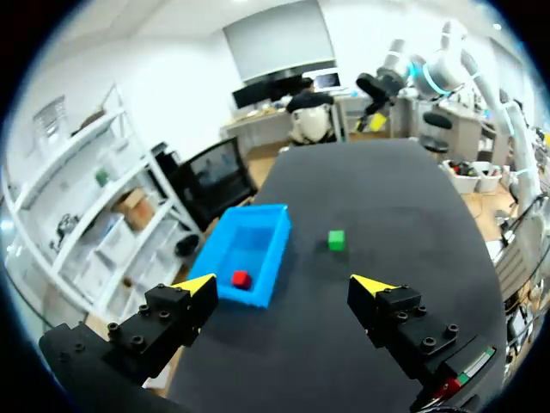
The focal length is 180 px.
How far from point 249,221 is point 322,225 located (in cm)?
19.0

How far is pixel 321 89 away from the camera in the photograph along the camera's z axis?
2346 mm

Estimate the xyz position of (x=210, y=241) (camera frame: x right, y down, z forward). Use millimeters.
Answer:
(-169, 71, 396)

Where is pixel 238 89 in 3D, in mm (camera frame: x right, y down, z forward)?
(-732, -1991, 2453)

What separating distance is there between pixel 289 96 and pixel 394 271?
261.8 centimetres

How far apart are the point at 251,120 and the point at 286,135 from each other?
2.842ft

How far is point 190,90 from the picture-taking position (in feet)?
5.801

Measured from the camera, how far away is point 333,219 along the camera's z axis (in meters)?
0.444

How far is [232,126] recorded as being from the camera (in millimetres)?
2393

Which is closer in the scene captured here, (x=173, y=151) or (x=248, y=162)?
(x=173, y=151)

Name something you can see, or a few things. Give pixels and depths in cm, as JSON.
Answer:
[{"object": "red cube", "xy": [241, 280], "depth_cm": 33.9}, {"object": "blue box", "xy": [258, 255], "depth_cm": 41.7}]

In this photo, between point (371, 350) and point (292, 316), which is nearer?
point (371, 350)

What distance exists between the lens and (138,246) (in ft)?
3.057

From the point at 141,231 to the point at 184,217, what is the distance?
441mm

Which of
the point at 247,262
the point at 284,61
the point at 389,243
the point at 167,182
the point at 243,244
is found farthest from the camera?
the point at 284,61

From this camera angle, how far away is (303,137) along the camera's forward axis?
2.007 meters

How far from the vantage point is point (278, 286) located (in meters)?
0.343

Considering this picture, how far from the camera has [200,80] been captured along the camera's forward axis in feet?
6.167
